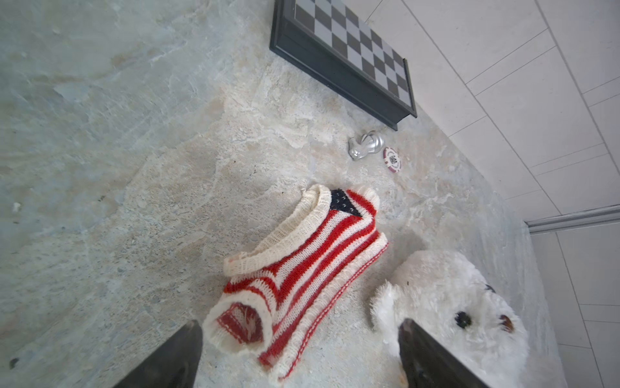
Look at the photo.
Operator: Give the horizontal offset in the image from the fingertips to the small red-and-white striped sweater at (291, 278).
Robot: That's 0.2 inches left.
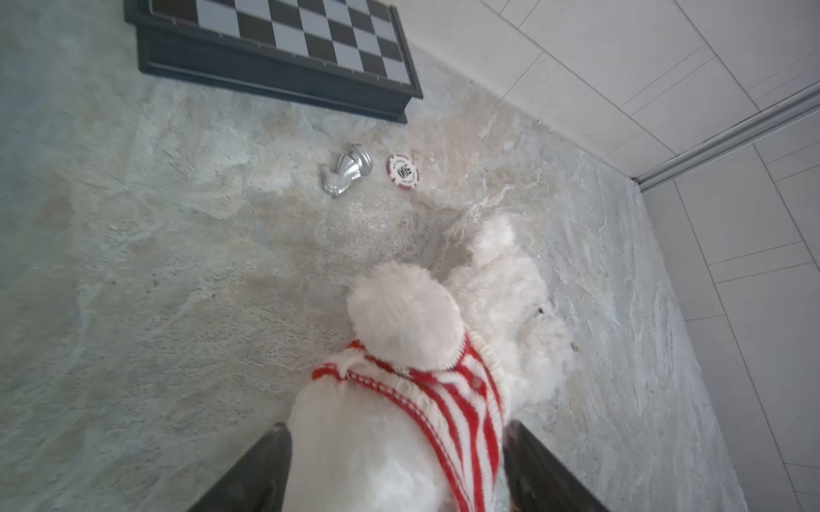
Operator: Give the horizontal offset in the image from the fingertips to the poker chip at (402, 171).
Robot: That's 0.5 inches right.
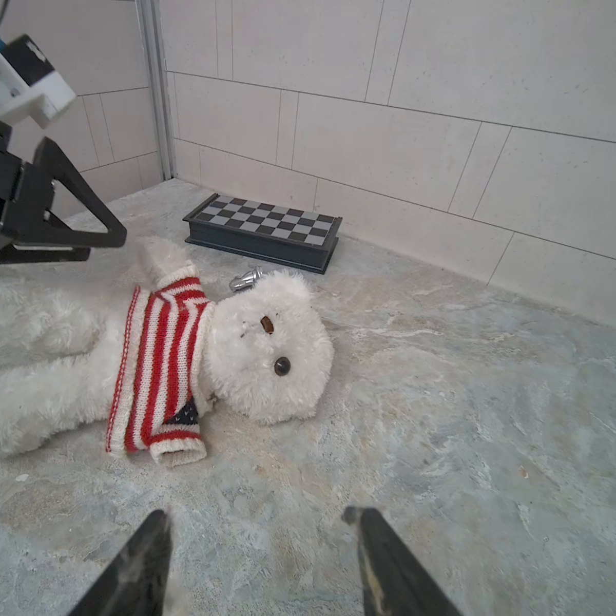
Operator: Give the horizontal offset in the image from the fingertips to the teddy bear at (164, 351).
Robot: That's 3.1 inches left.
